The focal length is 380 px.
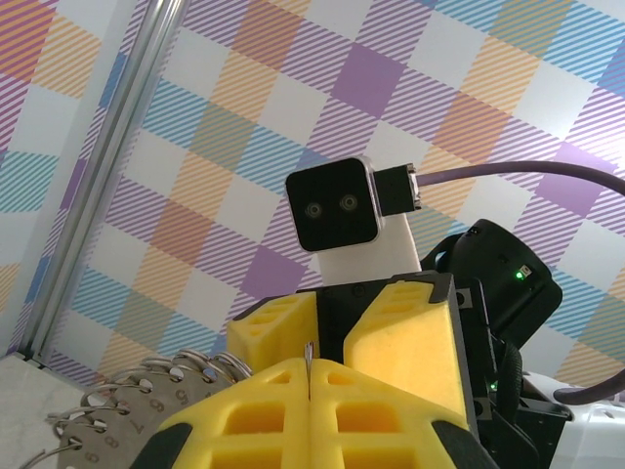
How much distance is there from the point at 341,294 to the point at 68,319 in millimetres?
696

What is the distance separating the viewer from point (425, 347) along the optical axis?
10.5 centimetres

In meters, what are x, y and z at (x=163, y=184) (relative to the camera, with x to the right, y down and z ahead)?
(-0.244, -0.088, 0.650)

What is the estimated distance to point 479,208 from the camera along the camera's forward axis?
601 millimetres

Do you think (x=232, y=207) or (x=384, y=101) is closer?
(x=384, y=101)

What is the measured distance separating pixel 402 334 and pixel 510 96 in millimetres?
601

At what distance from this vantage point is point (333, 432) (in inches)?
2.41

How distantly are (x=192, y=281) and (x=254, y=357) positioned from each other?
58.6cm

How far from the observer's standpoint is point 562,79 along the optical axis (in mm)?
566

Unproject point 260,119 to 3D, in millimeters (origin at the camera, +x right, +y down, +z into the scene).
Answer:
(-76, -188, 620)

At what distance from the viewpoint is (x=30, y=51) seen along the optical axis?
443mm

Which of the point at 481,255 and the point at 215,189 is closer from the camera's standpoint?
the point at 481,255

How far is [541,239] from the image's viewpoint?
0.60 metres

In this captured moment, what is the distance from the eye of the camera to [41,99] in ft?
1.60

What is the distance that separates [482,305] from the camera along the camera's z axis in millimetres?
169

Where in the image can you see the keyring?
(125, 403)

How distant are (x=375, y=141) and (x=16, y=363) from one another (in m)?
0.68

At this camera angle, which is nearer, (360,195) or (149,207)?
(360,195)
